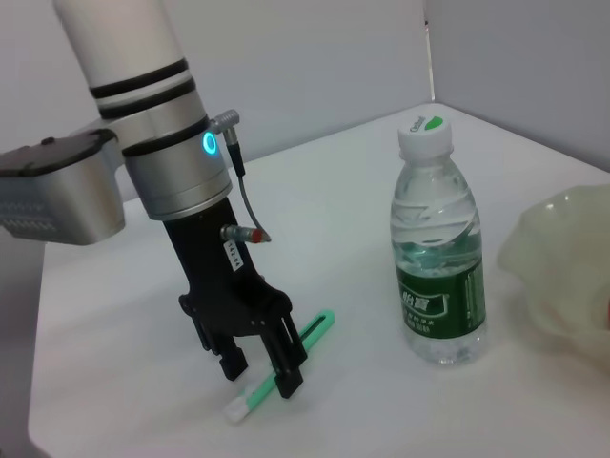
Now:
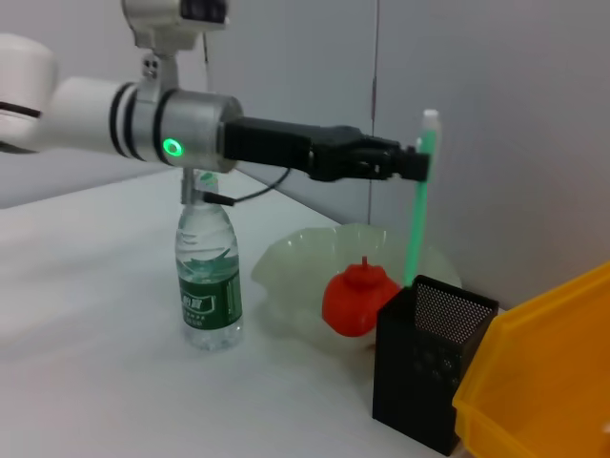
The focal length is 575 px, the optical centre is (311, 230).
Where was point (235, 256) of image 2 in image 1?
[477, 234]
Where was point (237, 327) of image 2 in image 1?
[480, 335]
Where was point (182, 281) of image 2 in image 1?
[401, 271]
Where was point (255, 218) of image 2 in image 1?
[490, 172]
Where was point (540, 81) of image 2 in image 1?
out of view
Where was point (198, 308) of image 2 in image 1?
[424, 310]
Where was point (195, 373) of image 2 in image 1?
[424, 398]
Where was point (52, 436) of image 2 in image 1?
out of view
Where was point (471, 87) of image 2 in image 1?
out of view
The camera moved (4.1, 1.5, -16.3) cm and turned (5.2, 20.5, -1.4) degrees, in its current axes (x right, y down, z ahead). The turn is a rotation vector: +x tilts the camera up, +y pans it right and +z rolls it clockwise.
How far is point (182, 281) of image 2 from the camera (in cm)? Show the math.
Match in image 1: (401, 271)
Lens distortion: small
With the camera's turn undone = (401, 271) rotated by (-5.2, -20.5, 1.4) degrees = (191, 325)
Parallax in y = 325 − 281 = 44 px
Pixels from centre = 325 − 230 = 95 px
Depth = (focal length × move down − pixels from centre × move ahead) / parallax = (575 × 1.5 − 95 × (-16.3)) / 44 = (862.5 − (-1548.5)) / 44 = 2411 / 44 = 54.8 cm
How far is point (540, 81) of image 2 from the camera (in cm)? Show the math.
Match in image 1: out of view, so can't triangulate
Estimated depth ≈ 54.4 cm
